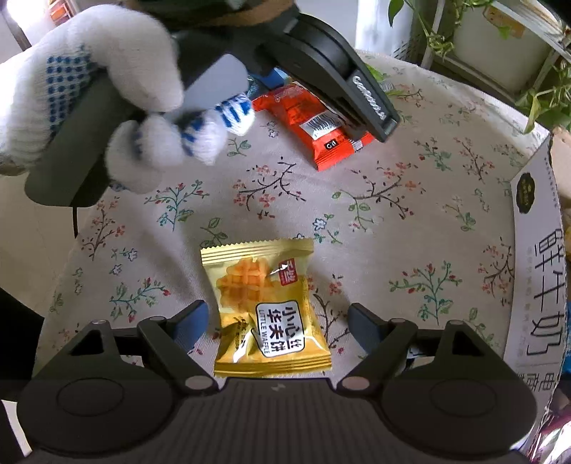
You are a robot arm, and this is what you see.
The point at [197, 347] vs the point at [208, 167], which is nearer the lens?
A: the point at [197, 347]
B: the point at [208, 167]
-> A
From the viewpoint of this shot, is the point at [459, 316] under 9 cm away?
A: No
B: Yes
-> A
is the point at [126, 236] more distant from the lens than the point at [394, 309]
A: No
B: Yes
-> B
